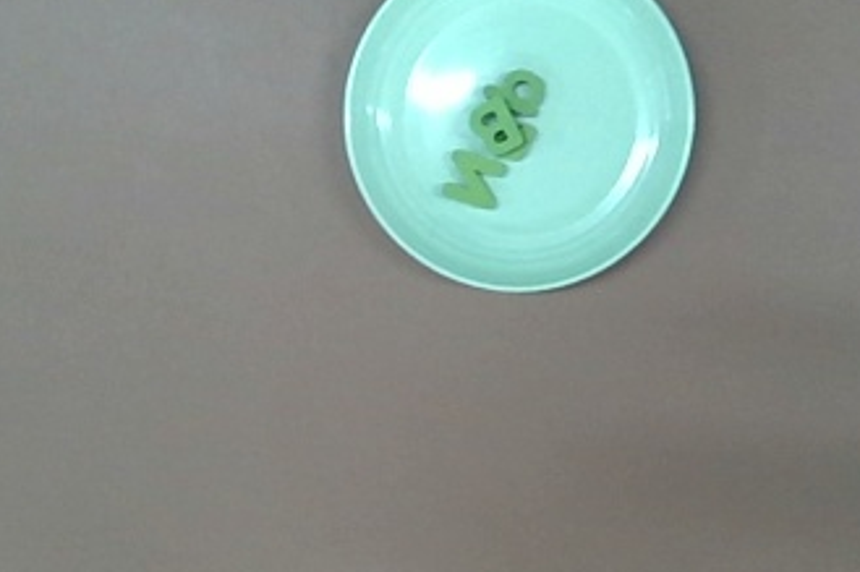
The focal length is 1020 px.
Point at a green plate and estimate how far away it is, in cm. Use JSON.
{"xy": [626, 37], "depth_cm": 58.3}
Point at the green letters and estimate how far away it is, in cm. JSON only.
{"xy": [495, 142], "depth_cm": 59.1}
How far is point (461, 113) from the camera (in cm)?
60.0
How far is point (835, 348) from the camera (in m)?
0.614
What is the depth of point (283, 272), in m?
0.624
